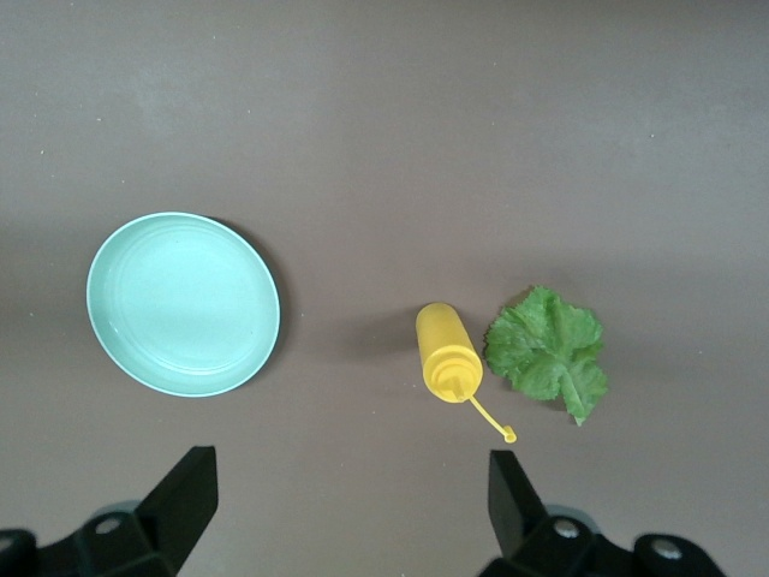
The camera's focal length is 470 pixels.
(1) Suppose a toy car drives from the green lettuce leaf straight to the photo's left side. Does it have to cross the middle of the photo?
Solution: yes
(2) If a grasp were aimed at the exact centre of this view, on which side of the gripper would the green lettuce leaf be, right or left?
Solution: right
